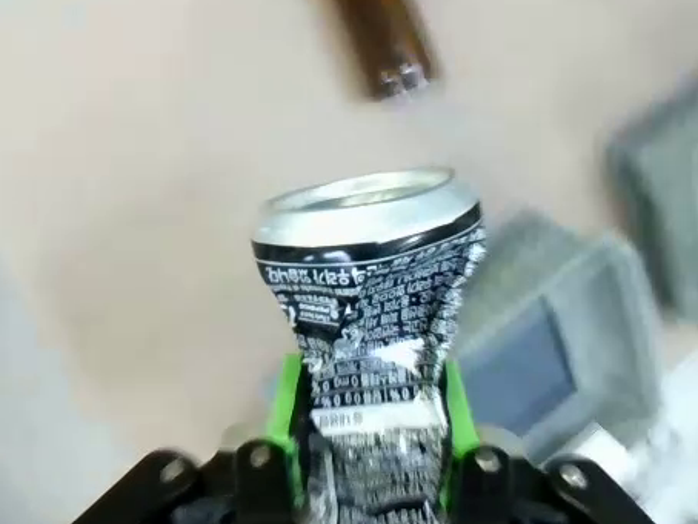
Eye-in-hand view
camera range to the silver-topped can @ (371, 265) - 11.7 cm.
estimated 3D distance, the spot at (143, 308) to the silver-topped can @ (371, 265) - 32.2 cm.
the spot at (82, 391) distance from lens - 39.5 cm.
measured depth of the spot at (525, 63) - 43.7 cm.
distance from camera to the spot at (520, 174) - 45.5 cm.
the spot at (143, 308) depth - 39.6 cm.
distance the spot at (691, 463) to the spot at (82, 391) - 94.0 cm.
